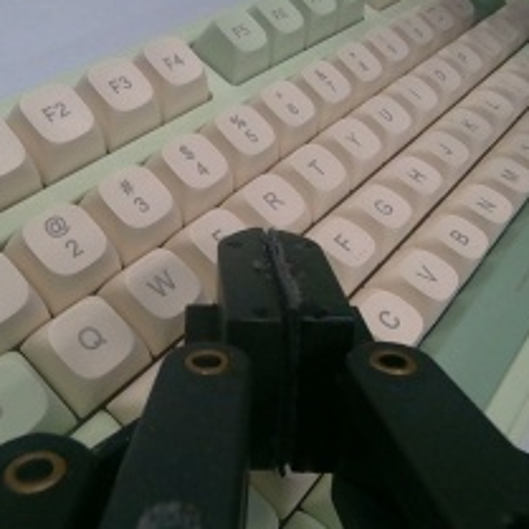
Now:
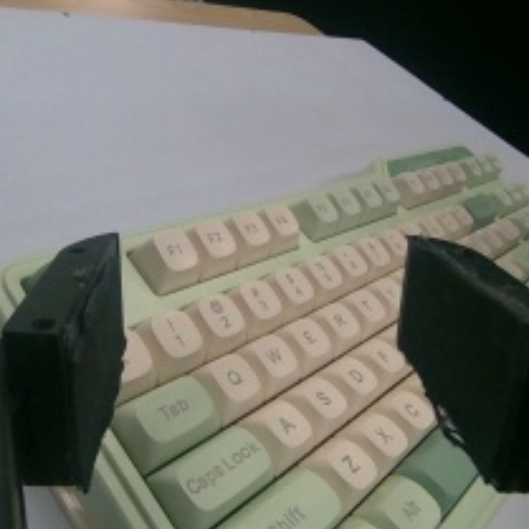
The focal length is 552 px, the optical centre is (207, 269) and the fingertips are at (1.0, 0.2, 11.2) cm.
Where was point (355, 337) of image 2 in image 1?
[299, 222]
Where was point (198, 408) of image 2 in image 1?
[22, 410]
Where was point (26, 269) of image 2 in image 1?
out of view
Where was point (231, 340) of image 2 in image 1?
[88, 274]
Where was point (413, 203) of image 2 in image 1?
[387, 0]
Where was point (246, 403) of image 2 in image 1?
[116, 373]
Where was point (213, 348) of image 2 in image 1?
[56, 294]
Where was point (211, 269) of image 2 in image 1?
[59, 163]
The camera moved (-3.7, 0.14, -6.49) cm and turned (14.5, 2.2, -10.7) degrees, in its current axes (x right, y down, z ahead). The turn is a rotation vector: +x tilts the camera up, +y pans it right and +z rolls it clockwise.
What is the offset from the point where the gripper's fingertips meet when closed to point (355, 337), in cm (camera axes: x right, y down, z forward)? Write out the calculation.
Same point in image 1: (299, 222)
Lens distortion: small
Corrected for the turn = (299, 222) rotated by (-14.5, -2.2, 10.7) degrees = (273, 378)
Disparity in x = 273 - 355 = -82 px
Pixels from centre = 273 - 207 = 66 px
Depth = (focal length * move right - pixels from centre * move ahead) / disparity = (552 * (-3.7) - 66 * (-6.49)) / (-82) = (-2042.4 - (-428.34)) / (-82) = -1614.06 / (-82) = 19.7 cm
Right of the camera = (x - centre x) * depth / focal length = (355 - 207) * 19.7 / 552 = 5.3 cm
Down from the camera = (y - centre y) * depth / focal length = (337 - 269) * 19.7 / 552 = 2.4 cm
Offset = (right, down, depth) - fingertips = (5.3, 2.4, 19.7) - (1.0, 0.2, 11.2) = (4.3, 2.2, 8.5) cm
Between the fingers? no
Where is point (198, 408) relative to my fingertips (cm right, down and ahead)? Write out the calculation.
Same point in image 1: (22, 410)
Lens distortion: small
Corrected for the turn = (22, 410) rotated by (-14.5, -2.2, 10.7) degrees = (-61, 530)
Disparity in x = -61 - 198 = -259 px
Pixels from centre = -61 - 207 = -268 px
Depth = (focal length * move right - pixels from centre * move ahead) / disparity = (552 * (-3.7) - (-268) * (-6.49)) / (-259) = (-2042.4 - 1739.32) / (-259) = -3781.72 / (-259) = 14.6 cm
Right of the camera = (x - centre x) * depth / focal length = (198 - 207) * 14.6 / 552 = -0.2 cm
Down from the camera = (y - centre y) * depth / focal length = (408 - 269) * 14.6 / 552 = 3.7 cm
Offset = (right, down, depth) - fingertips = (-0.2, 3.7, 14.6) - (1.0, 0.2, 11.2) = (-1.2, 3.5, 3.4) cm
Between the fingers? no
